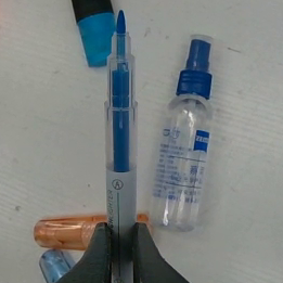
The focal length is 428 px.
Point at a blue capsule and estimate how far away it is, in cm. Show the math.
Pixel: (55, 265)
Edge pixels: (42, 274), (67, 251)
Apparent span = √((67 − 42)² + (274 − 251)²) = 34 px
Physical span ≈ 2.4 cm
Depth = focal length × physical span ÷ apparent span = 428 × 2.4 ÷ 34 = 30.2 cm
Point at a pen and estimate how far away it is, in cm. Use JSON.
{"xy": [119, 121], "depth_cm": 12.6}
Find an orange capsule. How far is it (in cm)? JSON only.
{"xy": [68, 230], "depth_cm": 30.6}
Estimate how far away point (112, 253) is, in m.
0.126
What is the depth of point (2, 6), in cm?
31.6
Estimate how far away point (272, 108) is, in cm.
29.9
